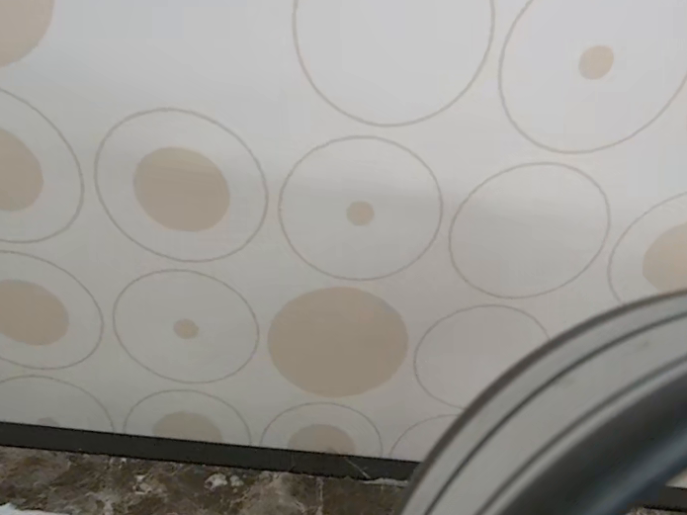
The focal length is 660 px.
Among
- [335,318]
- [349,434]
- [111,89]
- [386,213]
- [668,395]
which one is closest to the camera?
[668,395]

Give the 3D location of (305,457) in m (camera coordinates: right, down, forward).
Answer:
(-0.031, 0.156, 0.541)

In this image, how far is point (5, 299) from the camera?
470 millimetres

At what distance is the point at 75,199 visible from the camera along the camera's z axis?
1.385 ft

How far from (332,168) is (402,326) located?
0.133 metres

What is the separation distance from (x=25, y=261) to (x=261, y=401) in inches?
7.72

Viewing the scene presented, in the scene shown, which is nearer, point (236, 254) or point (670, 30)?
point (670, 30)

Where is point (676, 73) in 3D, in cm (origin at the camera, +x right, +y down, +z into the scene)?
(18.2, -9.2, 36.6)

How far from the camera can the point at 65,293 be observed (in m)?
0.466

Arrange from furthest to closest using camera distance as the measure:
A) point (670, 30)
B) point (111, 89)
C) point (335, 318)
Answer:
point (335, 318) → point (111, 89) → point (670, 30)

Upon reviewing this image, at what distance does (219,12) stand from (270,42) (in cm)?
2.8

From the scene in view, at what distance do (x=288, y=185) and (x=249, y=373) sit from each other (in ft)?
0.534

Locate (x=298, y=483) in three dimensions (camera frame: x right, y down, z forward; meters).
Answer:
(-0.035, 0.167, 0.509)

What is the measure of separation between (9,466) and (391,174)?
1.137 feet

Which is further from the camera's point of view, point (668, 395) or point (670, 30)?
point (670, 30)

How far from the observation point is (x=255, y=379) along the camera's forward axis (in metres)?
0.516

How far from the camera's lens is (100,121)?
392mm

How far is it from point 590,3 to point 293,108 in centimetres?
16.5

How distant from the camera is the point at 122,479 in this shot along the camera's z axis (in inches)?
19.38

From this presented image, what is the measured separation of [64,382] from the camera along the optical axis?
0.518 m

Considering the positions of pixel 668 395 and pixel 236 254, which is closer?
pixel 668 395

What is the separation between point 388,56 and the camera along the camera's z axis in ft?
1.197

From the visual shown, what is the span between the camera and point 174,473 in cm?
50.2
